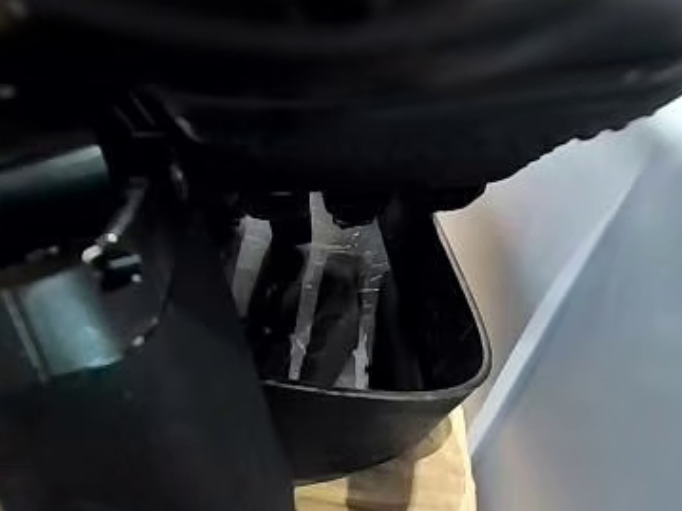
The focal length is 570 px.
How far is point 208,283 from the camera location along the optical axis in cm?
6.0

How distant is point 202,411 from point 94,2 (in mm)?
37

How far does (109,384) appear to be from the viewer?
0.049m

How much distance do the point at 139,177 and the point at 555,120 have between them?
39mm

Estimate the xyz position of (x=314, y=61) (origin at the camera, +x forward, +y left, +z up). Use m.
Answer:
(0.050, 0.002, 0.016)

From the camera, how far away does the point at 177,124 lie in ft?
0.180

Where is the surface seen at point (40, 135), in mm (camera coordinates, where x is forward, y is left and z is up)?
(52, 27, 11)

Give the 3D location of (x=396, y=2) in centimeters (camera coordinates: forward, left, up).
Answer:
(4.8, -0.4, 1.9)

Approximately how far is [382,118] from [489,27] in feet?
0.037

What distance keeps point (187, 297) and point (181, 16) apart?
24 millimetres

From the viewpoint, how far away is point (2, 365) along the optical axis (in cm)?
4.7

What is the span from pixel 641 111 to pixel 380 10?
0.028 metres

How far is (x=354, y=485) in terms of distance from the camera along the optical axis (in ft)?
0.432

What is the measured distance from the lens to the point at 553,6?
0.161 feet

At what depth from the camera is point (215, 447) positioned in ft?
0.187

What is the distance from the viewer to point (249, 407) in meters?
0.063

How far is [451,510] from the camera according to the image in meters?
0.134
